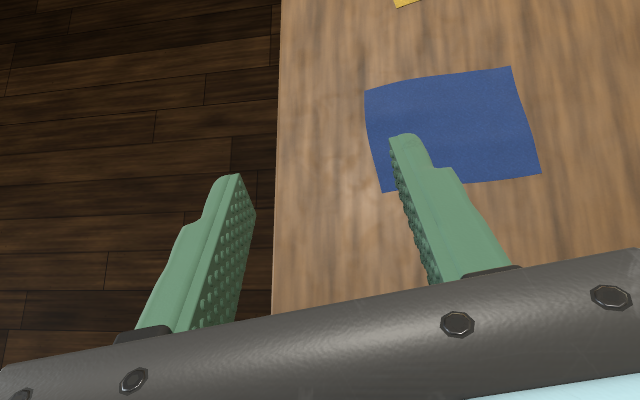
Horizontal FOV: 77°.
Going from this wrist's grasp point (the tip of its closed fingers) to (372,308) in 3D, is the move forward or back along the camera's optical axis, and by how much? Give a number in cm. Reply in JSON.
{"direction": "back", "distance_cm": 8.9}

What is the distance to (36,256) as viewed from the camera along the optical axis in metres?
1.382

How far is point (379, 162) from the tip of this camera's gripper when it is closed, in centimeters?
23.6

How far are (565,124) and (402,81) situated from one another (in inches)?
5.92

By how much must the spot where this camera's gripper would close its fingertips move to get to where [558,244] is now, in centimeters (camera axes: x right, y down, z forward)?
(19.8, 4.5, 18.1)

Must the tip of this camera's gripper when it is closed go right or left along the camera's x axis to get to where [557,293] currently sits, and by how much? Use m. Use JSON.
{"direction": "right", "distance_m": 0.034}

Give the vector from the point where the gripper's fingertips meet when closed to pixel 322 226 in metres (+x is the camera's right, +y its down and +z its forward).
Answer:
(0.003, 0.033, 0.226)

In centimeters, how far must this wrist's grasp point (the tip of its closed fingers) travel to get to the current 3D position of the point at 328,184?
23.5

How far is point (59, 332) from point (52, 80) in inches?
37.55

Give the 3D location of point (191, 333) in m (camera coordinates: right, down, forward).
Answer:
(-0.022, 0.023, 0.069)

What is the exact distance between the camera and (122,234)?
133.6 centimetres

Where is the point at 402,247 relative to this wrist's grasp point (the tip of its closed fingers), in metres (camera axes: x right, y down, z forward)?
(0.074, 0.051, 0.206)

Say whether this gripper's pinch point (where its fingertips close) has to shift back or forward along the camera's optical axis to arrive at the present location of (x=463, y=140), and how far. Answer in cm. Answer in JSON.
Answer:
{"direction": "forward", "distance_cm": 21.7}

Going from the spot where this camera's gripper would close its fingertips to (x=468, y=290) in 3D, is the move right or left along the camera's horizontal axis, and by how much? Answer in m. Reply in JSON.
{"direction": "right", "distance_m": 0.023}

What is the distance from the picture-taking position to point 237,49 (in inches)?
56.28

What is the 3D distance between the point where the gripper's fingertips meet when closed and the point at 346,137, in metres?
0.250

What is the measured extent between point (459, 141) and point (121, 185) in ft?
4.259

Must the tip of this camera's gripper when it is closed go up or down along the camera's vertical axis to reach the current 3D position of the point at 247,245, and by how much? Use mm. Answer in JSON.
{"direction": "down", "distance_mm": 24}

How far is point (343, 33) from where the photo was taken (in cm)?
42.6

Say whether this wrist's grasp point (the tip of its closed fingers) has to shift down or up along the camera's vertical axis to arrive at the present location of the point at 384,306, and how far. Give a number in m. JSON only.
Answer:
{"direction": "down", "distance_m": 0.025}
